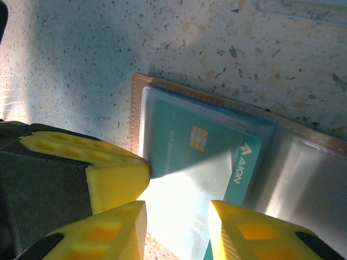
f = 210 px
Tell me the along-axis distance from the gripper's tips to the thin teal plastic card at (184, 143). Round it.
0.02 meters
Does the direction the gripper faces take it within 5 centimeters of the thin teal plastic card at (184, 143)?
Yep
